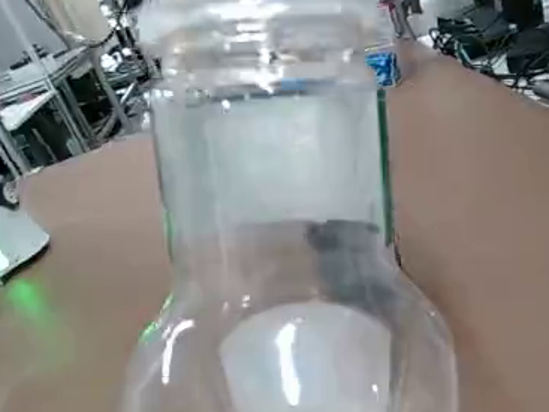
Depth to the spot at (434, 186), please.
=> approximately 83.4 cm
Depth to the spot at (249, 0), please.
=> approximately 10.7 cm
Depth to the spot at (506, 235), please.
=> approximately 66.4 cm
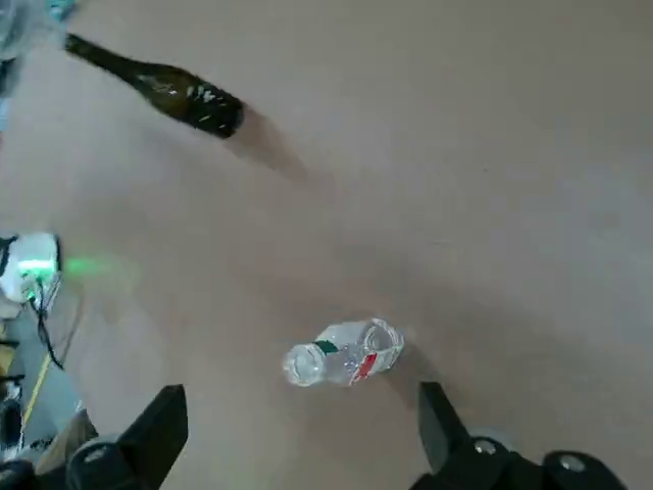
Depth to the drink @ (342, 353), please.
=> approximately 40.0 cm
Depth to the spot at (89, 74), please.
=> approximately 112.3 cm
Depth to the spot at (68, 112), please.
=> approximately 117.2 cm
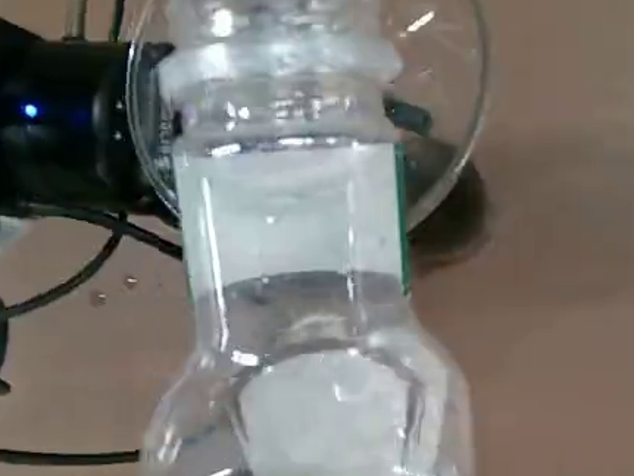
Depth to the spot at (88, 429), please.
=> approximately 65.9 cm
Depth to the drink @ (299, 373), please.
=> approximately 10.4 cm
Depth to the spot at (40, 321), please.
=> approximately 68.9 cm
